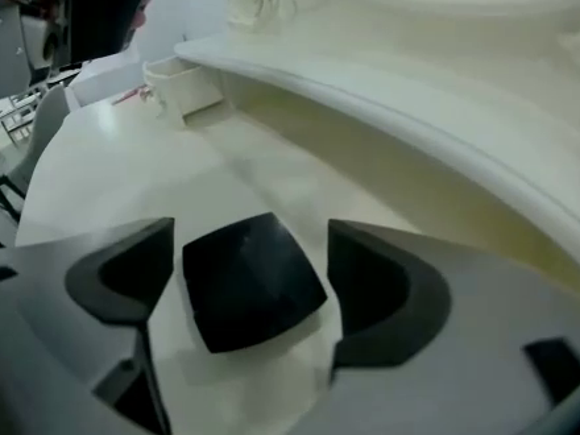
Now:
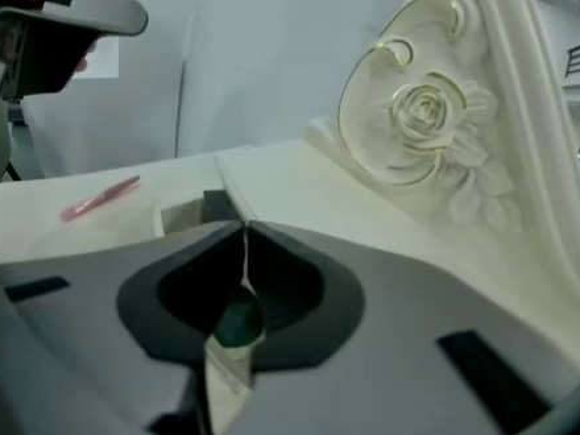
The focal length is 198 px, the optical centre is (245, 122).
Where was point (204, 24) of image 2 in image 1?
[186, 1]
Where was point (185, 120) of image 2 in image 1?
hidden
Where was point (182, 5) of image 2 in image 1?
out of view
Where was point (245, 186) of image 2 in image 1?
[182, 47]
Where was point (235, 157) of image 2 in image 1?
[183, 43]
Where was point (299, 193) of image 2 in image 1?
[208, 43]
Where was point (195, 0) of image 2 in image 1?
out of view
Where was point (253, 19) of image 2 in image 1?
out of view
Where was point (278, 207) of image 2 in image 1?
[192, 47]
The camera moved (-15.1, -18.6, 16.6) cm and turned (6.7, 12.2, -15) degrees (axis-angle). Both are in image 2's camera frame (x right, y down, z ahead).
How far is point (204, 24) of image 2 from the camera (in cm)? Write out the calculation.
Match in image 1: (186, 1)
Lens distortion: too large to triangulate
Depth: about 58.9 cm
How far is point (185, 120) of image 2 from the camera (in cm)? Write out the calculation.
Match in image 1: hidden, so can't triangulate
Depth: about 78.1 cm
